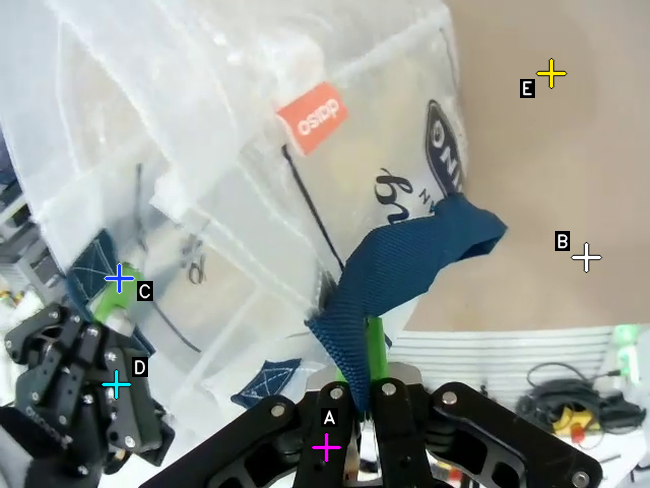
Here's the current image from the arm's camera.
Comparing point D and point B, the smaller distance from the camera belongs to point D.
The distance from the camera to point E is 0.248 m.
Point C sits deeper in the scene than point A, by 0.117 m.
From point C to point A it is 0.173 m.
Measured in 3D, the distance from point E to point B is 0.212 m.
